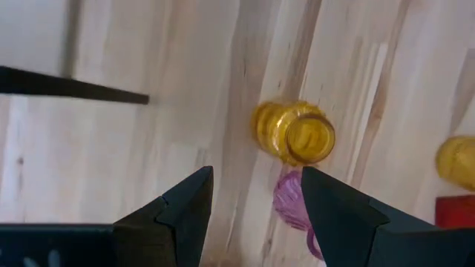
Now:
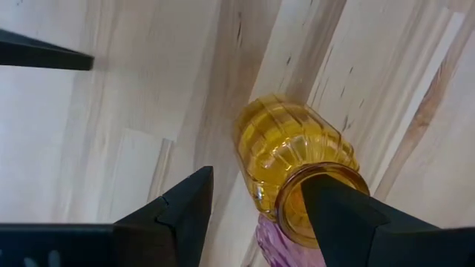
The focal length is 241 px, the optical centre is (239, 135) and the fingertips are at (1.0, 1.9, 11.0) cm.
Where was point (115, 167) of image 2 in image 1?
[165, 172]
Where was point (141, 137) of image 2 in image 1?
[183, 149]
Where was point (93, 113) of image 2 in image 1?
[149, 135]
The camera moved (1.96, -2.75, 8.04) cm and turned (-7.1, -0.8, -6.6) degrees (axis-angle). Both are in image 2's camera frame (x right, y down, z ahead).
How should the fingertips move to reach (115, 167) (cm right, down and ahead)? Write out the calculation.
Same point in image 1: (165, 172)
Lens distortion: small
With the camera's turn undone = (165, 172) rotated by (7.1, 0.8, 6.6) degrees = (167, 133)
Parallax in x = 167 − 115 = 52 px
Pixels from centre = 167 − 239 = -72 px
Depth = (focal length × move right − pixels from centre × move ahead) ÷ parallax = (241 × 1.96 − (-72) × 8.04) ÷ 52 = (472.36 − (-578.88)) ÷ 52 = 1051.24 ÷ 52 = 20.2 cm
Right of the camera = (x − centre x) × depth ÷ focal length = (115 − 239) × 20.2 ÷ 241 = -10.4 cm
Down from the camera = (y − centre y) × depth ÷ focal length = (167 − 135) × 20.2 ÷ 241 = 2.7 cm
Offset = (right, down, depth) − fingertips = (-10.4, 2.7, 20.2) − (1.0, 1.9, 11.0) = (-11.4, 0.8, 9.2) cm
Would the fingertips close on that exact spot? no
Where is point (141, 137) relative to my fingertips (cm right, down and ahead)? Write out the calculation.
Same point in image 1: (183, 149)
Lens distortion: small
With the camera's turn undone = (183, 149) rotated by (7.1, 0.8, 6.6) degrees = (187, 113)
Parallax in x = 187 − 141 = 46 px
Pixels from centre = 187 − 239 = -52 px
Depth = (focal length × move right − pixels from centre × move ahead) ÷ parallax = (241 × 1.96 − (-52) × 8.04) ÷ 46 = (472.36 − (-418.08)) ÷ 46 = 890.44 ÷ 46 = 19.4 cm
Right of the camera = (x − centre x) × depth ÷ focal length = (141 − 239) × 19.4 ÷ 241 = -7.9 cm
Down from the camera = (y − centre y) × depth ÷ focal length = (137 − 135) × 19.4 ÷ 241 = 0.2 cm
Offset = (right, down, depth) − fingertips = (-7.9, 0.2, 19.4) − (1.0, 1.9, 11.0) = (-8.9, -1.7, 8.4) cm
Would the fingertips close on that exact spot? no
